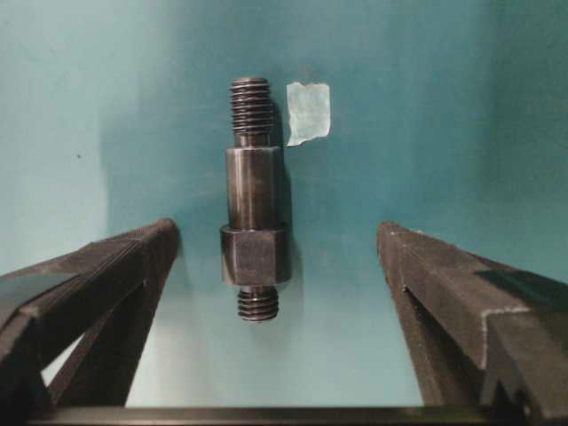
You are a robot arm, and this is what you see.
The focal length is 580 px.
### Estimate the distance from the camera to the shaft. Answer in mm. Number only.
148

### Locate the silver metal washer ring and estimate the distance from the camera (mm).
No silver metal washer ring visible.

### How far off is the spot at (430, 82) from whoever took this picture, in mm? Number only.
153

### Compute the depth of the spot at (366, 18) in camera coordinates. Answer in mm. Number only.
148

